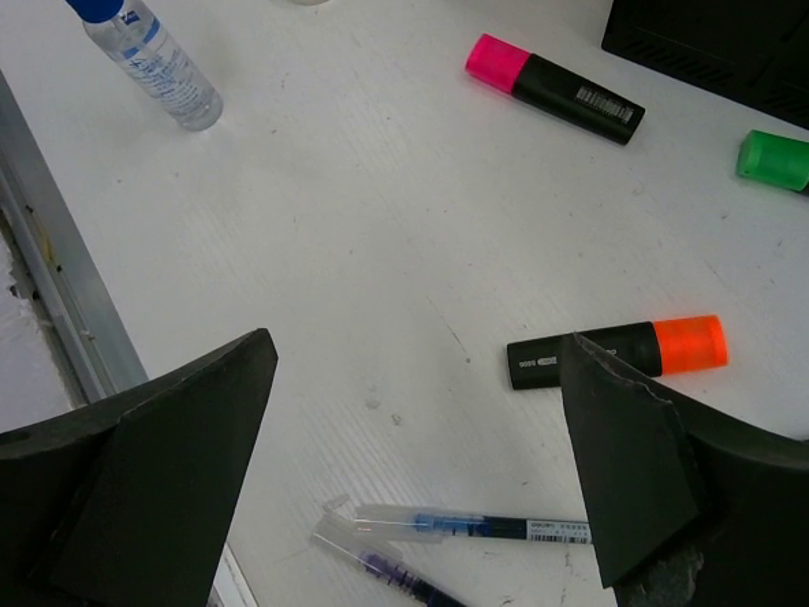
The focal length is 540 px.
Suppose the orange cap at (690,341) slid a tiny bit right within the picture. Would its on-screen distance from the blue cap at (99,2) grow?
Yes.
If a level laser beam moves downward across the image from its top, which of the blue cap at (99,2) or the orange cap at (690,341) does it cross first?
The blue cap.
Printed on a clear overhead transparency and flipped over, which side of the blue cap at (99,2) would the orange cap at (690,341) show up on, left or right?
Left.
